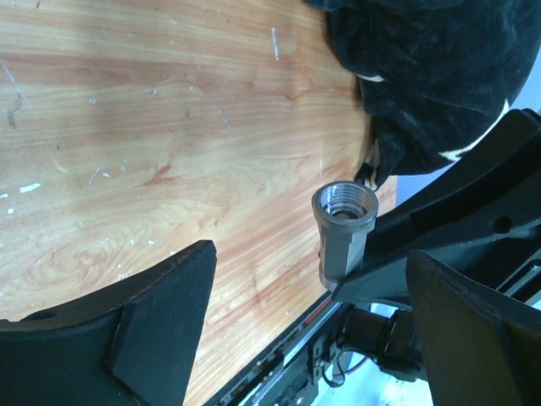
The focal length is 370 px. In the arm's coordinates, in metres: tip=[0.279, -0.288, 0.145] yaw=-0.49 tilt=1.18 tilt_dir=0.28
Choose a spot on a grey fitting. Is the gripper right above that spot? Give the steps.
Grey fitting: pixel (344, 201)
Spot straight below the gripper: (112, 216)
Gap right in the picture ≈ 0.014 m
Gap up in the picture ≈ 0.021 m
Picture right, in the arm's axes = (cos(yaw), sin(yaw)) = (cos(-0.49), sin(-0.49)) = (0.882, -0.471)
Picture up, in the arm's axes = (-sin(yaw), cos(yaw)) = (0.471, 0.882)
Move = gap right × picture right + gap up × picture up = 0.014 × (0.882, -0.471) + 0.021 × (0.471, 0.882) = (0.022, 0.012) m
New position = tip + move = (0.279, -0.288) + (0.022, 0.012) = (0.301, -0.276) m
Length of the move = √(0.022² + 0.012²) = 0.025 m
Lined up (within 0.02 m)? 0.025 ≥ 0.02, so no
